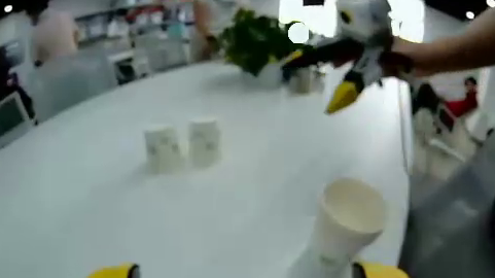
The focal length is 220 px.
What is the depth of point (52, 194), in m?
0.331
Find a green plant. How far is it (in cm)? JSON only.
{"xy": [255, 40], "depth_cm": 63.2}
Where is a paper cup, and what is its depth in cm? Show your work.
Location: (203, 130)
Edges: (189, 143), (220, 143)
Size in pixels = 220 - 189 = 31 px
Physical size ≈ 5.6 cm
Depth = focal length * physical size / size in pixels = 220 * 5.6 / 31 = 39.7 cm
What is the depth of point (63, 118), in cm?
66.4
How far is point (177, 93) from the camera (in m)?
0.764
